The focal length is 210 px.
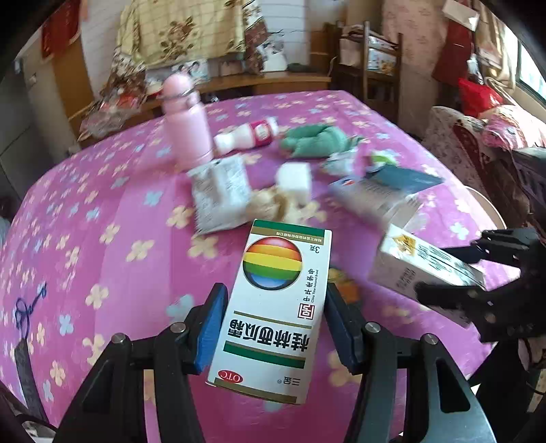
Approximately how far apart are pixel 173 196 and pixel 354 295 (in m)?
0.28

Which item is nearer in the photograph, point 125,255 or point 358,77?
point 125,255

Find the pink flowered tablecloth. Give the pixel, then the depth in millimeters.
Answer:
[102, 239], 245 millimeters

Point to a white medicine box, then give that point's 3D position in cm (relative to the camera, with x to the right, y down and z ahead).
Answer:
(273,307), at (0.0, 3.6, 10.0)

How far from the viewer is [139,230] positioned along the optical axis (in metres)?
0.25

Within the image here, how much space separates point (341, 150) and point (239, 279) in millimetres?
295

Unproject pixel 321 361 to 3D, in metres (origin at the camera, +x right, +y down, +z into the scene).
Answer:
(0.043, 0.110, 0.154)

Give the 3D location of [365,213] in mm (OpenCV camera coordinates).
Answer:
(107, -23, 224)

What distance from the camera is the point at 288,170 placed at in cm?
26.6

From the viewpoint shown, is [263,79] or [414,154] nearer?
[414,154]

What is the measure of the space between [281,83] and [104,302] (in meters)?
1.46

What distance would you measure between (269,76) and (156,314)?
4.926 ft

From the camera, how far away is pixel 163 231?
9.79 inches

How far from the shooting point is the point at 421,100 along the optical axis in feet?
3.59

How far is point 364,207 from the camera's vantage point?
22.3 centimetres

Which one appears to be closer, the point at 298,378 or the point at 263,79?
the point at 298,378

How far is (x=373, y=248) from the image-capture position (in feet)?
0.73

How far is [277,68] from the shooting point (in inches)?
48.24

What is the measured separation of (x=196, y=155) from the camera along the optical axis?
312 millimetres
